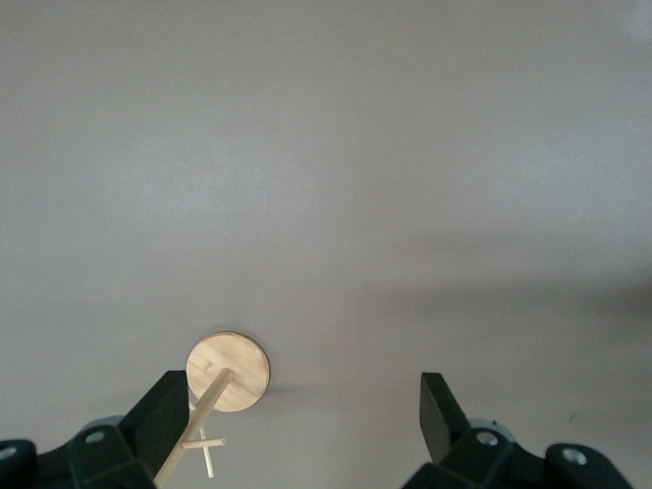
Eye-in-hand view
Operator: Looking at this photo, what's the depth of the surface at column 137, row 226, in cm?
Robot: 61.5 centimeters.
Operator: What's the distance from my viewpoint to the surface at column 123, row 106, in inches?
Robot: 23.4 inches.
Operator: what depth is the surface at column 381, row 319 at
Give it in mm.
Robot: 618 millimeters.
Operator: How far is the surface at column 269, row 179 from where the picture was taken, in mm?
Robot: 600 millimeters.
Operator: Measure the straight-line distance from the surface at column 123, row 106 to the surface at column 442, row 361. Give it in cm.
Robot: 63.0 centimeters.
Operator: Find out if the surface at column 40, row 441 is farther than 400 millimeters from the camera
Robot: Yes.
